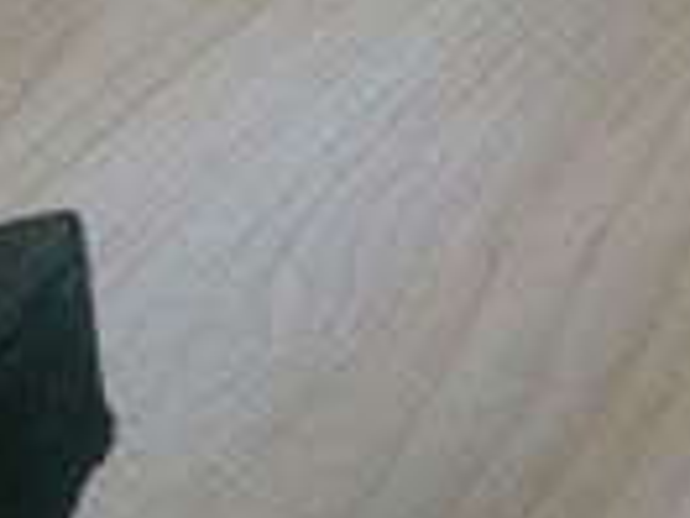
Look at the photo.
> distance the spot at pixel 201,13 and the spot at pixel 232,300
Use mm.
69 mm.
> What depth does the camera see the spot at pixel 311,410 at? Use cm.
20.8 cm.
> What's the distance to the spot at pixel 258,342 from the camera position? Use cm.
21.4 cm.
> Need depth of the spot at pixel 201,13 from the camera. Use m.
0.249 m.
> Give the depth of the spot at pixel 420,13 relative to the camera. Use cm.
25.1 cm.
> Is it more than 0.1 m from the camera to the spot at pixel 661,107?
Yes.
